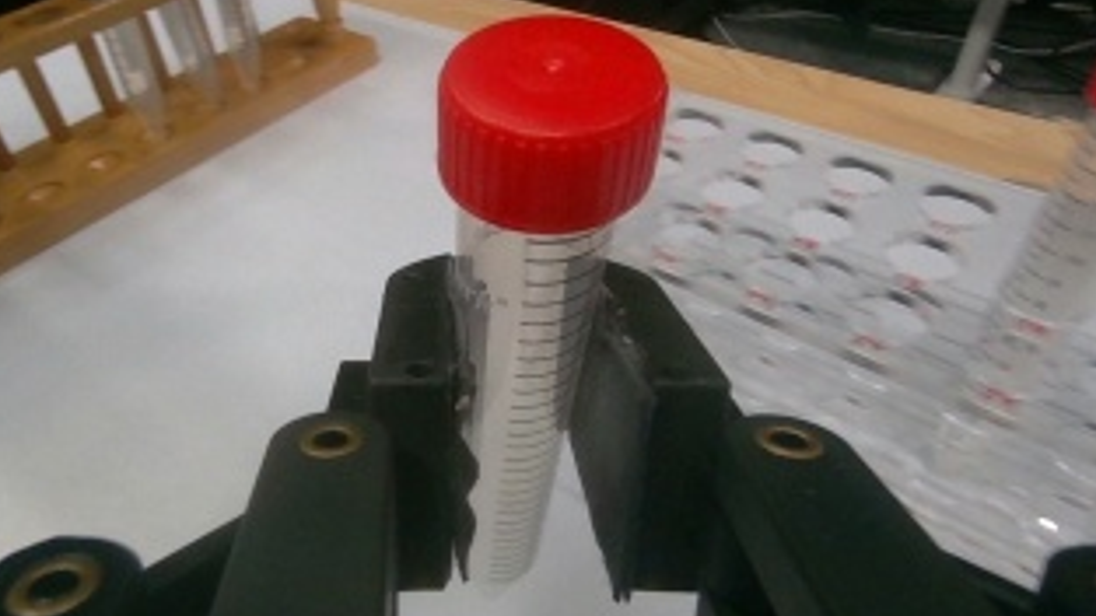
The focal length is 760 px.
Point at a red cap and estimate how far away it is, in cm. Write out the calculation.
Pixel: (551, 89)
Edges: (439, 124), (660, 124)
Size in pixels = 660 - 439 = 221 px
Physical size: about 1.6 cm
Distance from the camera = focal length * physical size / size in pixels = 760 * 1.6 / 221 = 5.5 cm
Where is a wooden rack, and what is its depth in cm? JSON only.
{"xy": [15, 204], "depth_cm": 33.6}
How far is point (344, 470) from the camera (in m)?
0.07
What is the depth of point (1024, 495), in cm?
16.0
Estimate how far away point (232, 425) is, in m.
0.25
